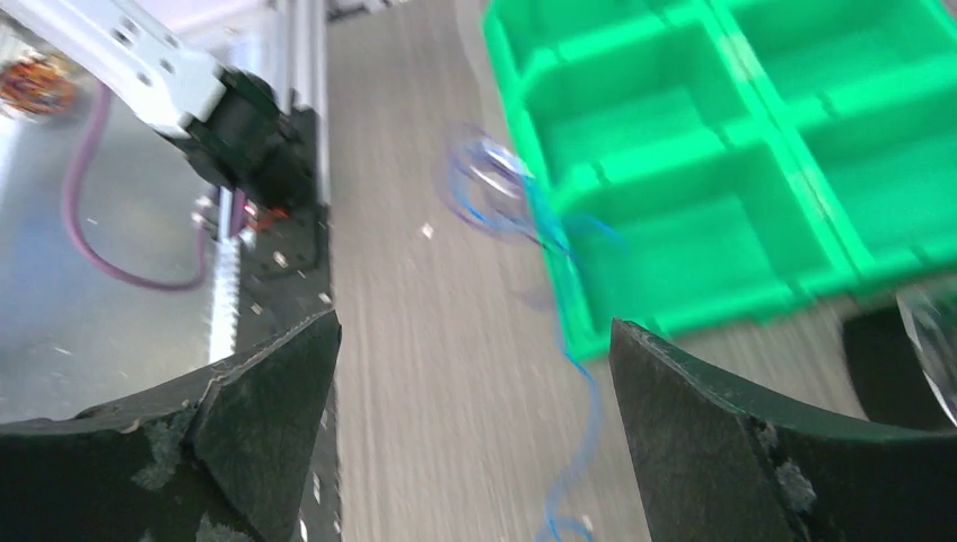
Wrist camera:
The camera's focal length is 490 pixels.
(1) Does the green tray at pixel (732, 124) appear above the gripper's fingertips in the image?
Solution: Yes.
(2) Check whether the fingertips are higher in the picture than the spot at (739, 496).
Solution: Yes.
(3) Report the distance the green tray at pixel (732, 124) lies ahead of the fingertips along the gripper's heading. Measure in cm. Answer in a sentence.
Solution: The along-axis distance from the fingertips to the green tray at pixel (732, 124) works out to 21.7cm.
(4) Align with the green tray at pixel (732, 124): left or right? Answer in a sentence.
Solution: Relative to the gripper, the green tray at pixel (732, 124) is on the right.
